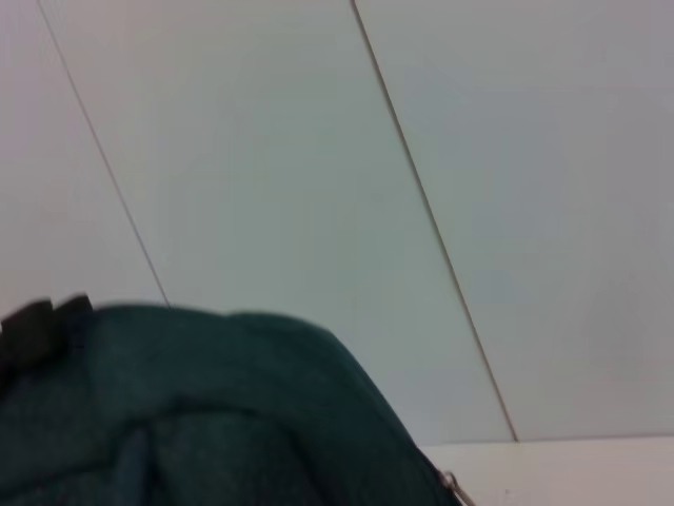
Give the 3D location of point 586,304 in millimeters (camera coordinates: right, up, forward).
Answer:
(162, -33, 431)

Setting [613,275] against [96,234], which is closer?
[613,275]

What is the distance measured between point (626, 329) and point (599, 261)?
0.047 metres

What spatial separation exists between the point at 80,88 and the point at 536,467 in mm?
595

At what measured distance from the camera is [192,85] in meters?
0.602

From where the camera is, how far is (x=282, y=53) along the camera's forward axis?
20.83 inches

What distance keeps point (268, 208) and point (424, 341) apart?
0.190m

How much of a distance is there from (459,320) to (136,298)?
430 mm

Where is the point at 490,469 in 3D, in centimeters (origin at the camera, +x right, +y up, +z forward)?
(10.8, -15.8, 47.4)

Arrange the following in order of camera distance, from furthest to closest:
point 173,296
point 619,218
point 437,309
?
point 173,296 > point 437,309 > point 619,218

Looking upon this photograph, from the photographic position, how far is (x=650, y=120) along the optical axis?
38.0cm

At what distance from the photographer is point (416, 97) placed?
1.535 ft

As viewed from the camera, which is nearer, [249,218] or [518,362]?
[518,362]

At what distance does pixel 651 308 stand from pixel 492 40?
20.1cm

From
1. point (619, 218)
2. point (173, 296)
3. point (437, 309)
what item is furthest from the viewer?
point (173, 296)

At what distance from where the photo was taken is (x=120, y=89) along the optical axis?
66.5cm

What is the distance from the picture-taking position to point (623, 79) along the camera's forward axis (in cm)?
38.3

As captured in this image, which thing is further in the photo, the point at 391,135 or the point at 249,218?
the point at 249,218

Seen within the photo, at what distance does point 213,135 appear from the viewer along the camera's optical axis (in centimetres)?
60.5

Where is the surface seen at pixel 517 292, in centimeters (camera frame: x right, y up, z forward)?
(12.5, -2.7, 45.9)

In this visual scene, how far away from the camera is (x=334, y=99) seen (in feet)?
1.680

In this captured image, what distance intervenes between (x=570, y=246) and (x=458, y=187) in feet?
0.292

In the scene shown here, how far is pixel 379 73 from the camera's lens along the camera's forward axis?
0.481 metres
